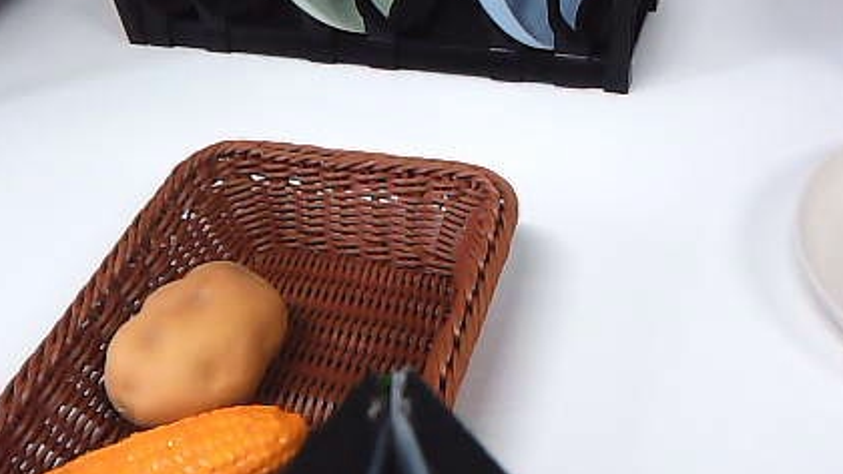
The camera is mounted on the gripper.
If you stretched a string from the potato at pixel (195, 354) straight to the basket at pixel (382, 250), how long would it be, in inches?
5.2 inches

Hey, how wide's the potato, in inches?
3.3 inches

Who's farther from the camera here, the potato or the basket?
the basket

